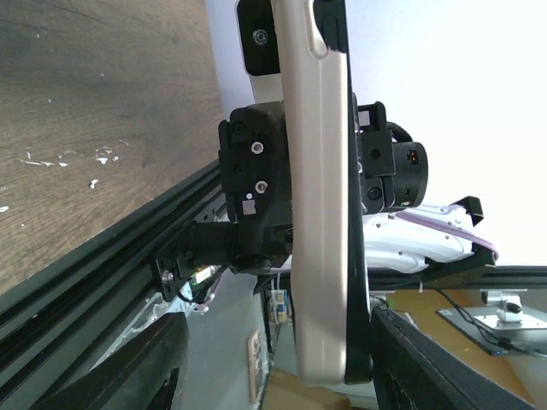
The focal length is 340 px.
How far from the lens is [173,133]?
0.471m

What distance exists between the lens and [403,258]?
441mm

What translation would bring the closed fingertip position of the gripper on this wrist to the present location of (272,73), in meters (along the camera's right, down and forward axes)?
(-0.003, -0.112, 0.098)

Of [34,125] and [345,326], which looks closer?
[345,326]

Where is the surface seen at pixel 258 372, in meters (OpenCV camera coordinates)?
(-0.044, 0.390, 0.788)

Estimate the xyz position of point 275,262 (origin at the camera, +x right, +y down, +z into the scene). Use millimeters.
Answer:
(-2, 72, 441)

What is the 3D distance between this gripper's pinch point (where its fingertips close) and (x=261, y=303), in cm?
81.3

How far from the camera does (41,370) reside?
24.8 cm

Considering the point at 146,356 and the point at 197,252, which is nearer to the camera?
the point at 146,356

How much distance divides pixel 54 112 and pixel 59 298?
0.154 meters

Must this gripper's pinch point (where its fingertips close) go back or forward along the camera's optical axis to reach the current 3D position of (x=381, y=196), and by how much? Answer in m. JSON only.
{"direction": "forward", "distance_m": 0.093}

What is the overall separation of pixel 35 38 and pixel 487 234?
829mm

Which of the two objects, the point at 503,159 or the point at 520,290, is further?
the point at 520,290

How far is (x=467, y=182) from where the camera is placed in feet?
2.305

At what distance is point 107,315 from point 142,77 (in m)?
0.274

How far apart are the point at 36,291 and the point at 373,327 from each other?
0.885 feet

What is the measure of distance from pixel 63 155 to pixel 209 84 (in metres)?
0.384

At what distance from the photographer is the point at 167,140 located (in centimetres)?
45.3

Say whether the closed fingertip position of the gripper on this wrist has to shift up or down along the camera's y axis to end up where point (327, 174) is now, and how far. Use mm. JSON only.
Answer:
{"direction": "up", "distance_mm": 42}

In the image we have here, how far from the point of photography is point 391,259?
44.2 cm

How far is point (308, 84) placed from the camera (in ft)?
0.223

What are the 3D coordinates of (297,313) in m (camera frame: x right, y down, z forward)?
(0.005, 0.025, 0.080)

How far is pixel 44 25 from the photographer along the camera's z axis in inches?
10.55

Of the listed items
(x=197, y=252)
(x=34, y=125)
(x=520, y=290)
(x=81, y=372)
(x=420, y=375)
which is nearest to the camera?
(x=420, y=375)

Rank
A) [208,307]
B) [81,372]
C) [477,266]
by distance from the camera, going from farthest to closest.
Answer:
[208,307] > [477,266] > [81,372]

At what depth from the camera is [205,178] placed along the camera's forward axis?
57.3 cm

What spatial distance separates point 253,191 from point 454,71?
0.623m
